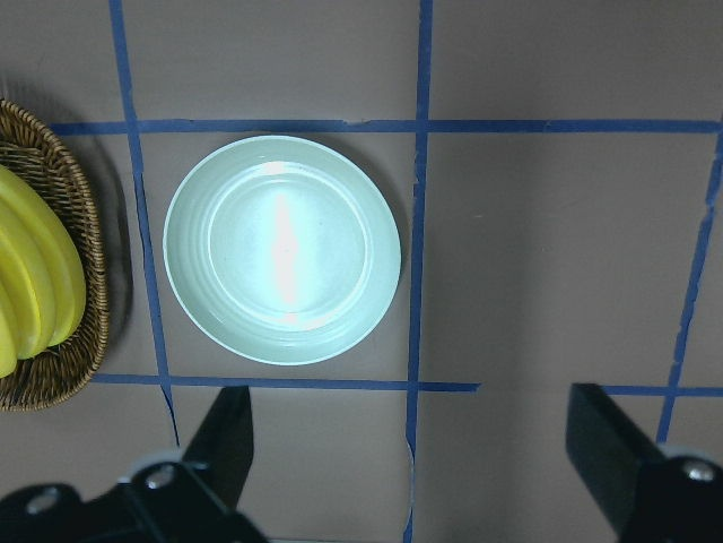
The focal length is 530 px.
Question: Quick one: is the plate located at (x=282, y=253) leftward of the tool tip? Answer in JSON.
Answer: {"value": true}

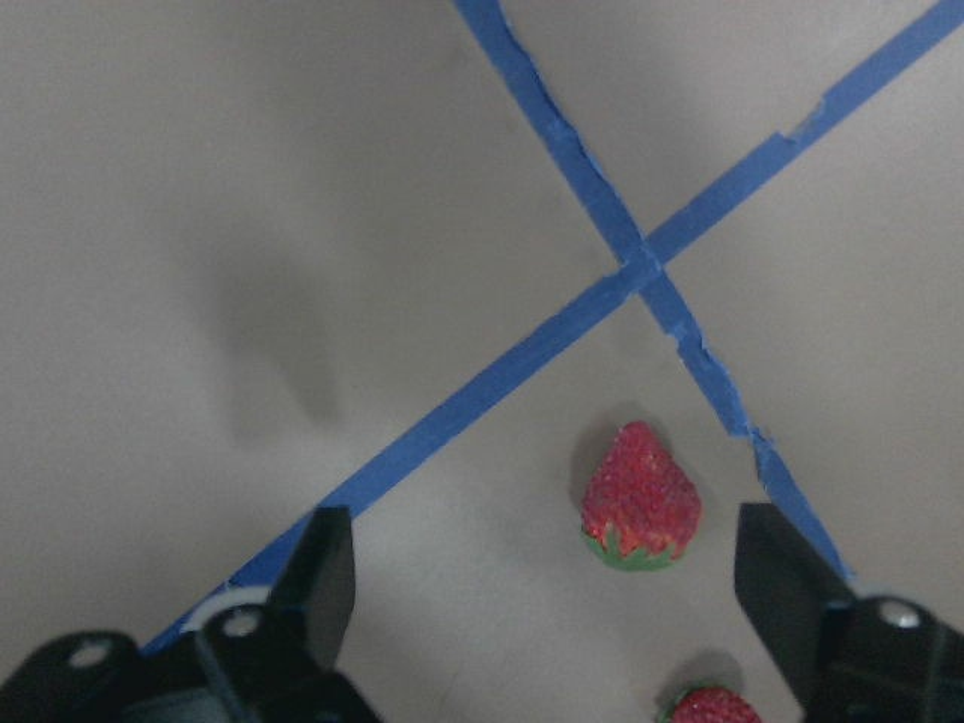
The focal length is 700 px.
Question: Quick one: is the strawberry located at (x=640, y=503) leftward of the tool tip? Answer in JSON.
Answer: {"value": false}

